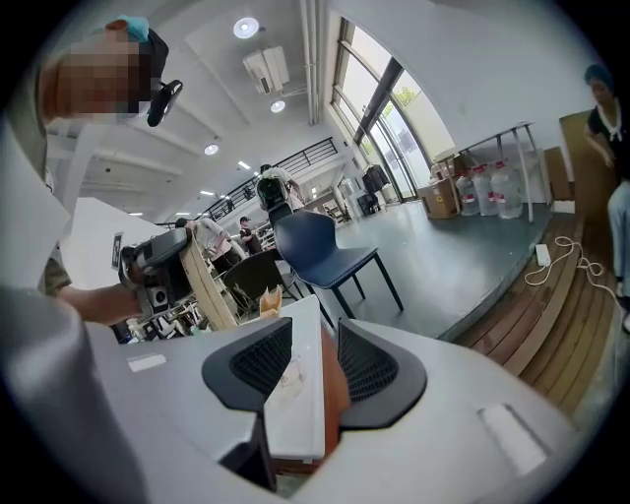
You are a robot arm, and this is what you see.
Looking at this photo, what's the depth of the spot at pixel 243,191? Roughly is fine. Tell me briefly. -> Roughly 6.0 m from the viewpoint.
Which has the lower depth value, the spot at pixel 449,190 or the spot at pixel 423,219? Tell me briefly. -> That's the spot at pixel 449,190.
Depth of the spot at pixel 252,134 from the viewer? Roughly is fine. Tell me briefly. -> 5.0 m.
